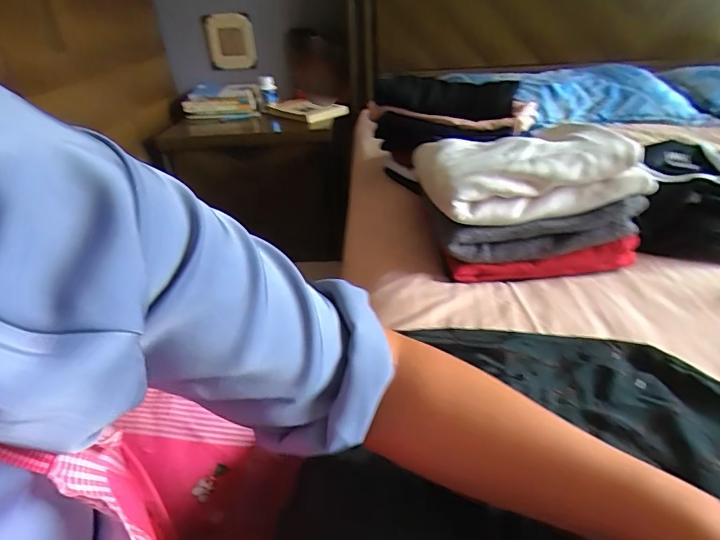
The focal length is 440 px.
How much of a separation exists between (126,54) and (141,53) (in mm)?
56

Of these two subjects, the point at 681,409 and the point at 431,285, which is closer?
the point at 681,409

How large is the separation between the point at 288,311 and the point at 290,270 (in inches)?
1.13

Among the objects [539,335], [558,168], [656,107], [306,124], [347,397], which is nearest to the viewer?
[347,397]

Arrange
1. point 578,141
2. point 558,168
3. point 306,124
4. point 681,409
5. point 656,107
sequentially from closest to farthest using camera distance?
point 681,409 < point 558,168 < point 578,141 < point 656,107 < point 306,124

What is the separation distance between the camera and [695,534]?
8.80 inches

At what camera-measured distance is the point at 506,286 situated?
60.6 cm

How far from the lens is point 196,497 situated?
0.452 m

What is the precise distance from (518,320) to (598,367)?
0.105m

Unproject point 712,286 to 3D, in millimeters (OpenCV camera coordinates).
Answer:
(445, 21, 560)

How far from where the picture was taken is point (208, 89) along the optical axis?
1.775 meters

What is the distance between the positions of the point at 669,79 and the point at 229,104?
1420 mm

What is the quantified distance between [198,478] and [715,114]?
1.401 m

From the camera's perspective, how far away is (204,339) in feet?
0.722

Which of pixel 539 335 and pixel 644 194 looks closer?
pixel 539 335

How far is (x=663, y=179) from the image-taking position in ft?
2.121

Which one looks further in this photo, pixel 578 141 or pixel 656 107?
pixel 656 107

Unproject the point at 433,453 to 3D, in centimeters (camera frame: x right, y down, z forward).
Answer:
(4.9, 12.2, 29.5)

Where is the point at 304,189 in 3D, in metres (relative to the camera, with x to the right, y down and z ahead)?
(-0.213, -0.310, 1.717)

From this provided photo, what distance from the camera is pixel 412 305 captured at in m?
0.563

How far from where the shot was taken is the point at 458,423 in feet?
0.929

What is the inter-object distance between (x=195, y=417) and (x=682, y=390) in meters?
0.477

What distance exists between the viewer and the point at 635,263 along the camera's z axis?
2.054 feet
